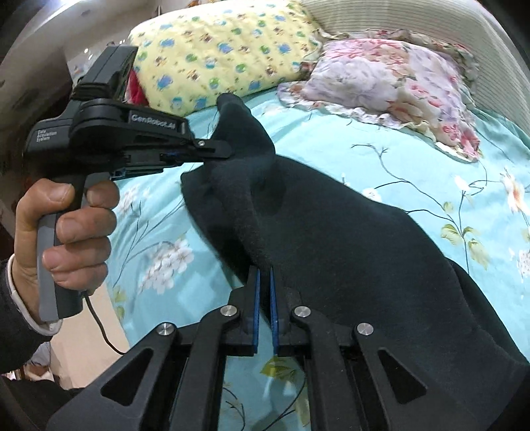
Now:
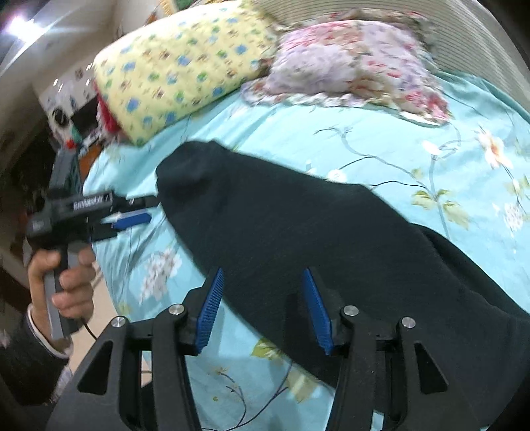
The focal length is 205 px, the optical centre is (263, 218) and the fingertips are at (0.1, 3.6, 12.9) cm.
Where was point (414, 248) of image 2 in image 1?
[441, 280]
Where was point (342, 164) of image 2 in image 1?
[377, 184]
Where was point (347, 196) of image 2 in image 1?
[384, 216]
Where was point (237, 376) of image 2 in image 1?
[240, 393]
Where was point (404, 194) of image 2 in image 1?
[434, 225]
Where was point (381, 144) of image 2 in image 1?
[416, 170]
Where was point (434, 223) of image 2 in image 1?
[460, 259]
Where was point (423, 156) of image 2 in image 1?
[454, 191]
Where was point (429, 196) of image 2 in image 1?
[457, 231]
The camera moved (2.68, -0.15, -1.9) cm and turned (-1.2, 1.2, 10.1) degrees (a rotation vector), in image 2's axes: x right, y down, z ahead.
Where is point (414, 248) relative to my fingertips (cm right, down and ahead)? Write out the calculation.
Match in image 1: (441, 280)
Lens distortion: too large to triangulate
Depth ≈ 14.2 cm
Right of the camera ≈ 13.2 cm
Down from the camera ≈ 2.6 cm
Offset = (right, down, depth) - fingertips = (13.2, 2.6, 14.2) - (0.1, 3.6, 12.9) = (13.1, -1.0, 1.3) cm
Is that point where the fingertips would close? no
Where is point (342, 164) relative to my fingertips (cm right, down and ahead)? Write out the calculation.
Match in image 1: (377, 184)
Lens distortion: too large to triangulate
Depth ≈ 25.1 cm
Right of the camera ≈ 10.5 cm
Down from the camera ≈ -7.2 cm
Offset = (right, down, depth) - fingertips = (10.5, -7.2, 25.1) - (0.1, 3.6, 12.9) = (10.4, -10.8, 12.2) cm
Is that point where the fingertips would close? no
